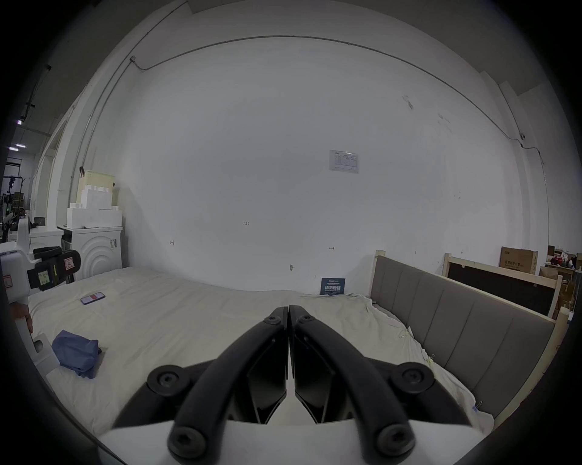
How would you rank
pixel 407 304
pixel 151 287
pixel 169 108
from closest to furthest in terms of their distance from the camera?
1. pixel 407 304
2. pixel 151 287
3. pixel 169 108

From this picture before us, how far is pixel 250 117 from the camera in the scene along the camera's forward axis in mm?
1142

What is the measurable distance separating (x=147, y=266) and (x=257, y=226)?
3.714 feet

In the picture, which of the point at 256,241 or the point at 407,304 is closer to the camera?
the point at 407,304

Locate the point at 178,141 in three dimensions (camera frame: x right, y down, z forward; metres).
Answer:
(-0.979, -0.790, 1.145)

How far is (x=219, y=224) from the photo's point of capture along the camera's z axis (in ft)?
3.874

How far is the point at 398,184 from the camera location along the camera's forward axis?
3.834 feet

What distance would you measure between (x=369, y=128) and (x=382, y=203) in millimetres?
633

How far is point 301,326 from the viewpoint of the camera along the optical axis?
7.7 centimetres

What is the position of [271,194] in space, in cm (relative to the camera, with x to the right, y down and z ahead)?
(-13.7, -26.6, 117.3)

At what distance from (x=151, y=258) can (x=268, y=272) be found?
1082 mm

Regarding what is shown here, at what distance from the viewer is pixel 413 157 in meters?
1.156

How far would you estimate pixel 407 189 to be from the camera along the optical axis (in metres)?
1.169

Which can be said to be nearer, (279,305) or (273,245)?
(279,305)

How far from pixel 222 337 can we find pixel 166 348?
0.757 feet

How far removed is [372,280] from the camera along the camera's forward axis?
43.79 inches

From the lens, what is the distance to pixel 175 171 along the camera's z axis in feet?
3.803

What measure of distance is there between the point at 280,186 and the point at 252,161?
283 millimetres

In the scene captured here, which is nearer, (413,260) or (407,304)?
(407,304)

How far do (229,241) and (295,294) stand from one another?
59.5 centimetres

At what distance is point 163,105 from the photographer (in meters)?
1.119

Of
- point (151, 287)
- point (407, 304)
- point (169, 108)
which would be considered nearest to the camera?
point (407, 304)

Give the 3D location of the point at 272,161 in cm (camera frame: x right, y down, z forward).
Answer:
(-13.5, -51.5, 116.1)
